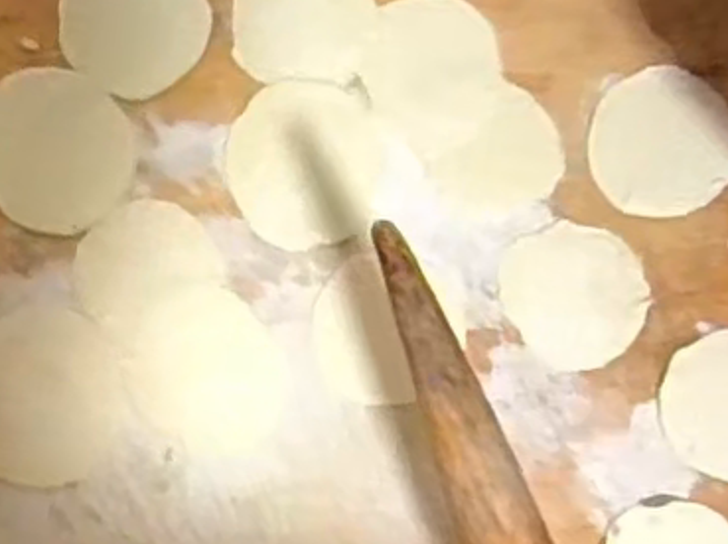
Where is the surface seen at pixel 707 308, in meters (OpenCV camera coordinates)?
(0.150, 0.017, 0.541)

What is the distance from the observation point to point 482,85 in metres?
0.534

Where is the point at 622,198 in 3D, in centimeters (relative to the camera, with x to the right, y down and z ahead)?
(11.3, -3.2, 54.2)

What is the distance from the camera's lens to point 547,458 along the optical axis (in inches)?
20.50

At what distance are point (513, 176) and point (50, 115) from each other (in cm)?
20.5

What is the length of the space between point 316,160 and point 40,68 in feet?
0.418

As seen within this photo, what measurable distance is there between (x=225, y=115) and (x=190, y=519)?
17.8 centimetres

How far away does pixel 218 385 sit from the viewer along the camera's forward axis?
0.500 metres

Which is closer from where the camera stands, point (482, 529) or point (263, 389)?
point (482, 529)

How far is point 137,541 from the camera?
484 mm

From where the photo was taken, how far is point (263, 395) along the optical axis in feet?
1.653

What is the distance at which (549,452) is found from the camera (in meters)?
0.521

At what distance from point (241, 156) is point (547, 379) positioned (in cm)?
16.6

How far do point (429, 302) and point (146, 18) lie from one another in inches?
8.06

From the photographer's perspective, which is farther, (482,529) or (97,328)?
(97,328)

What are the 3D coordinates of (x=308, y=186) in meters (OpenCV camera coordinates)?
(-0.025, -0.037, 0.519)

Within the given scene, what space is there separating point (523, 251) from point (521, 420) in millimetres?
75

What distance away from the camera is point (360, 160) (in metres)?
0.523

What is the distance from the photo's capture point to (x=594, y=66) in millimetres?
548

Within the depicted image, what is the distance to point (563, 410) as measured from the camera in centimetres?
52.4
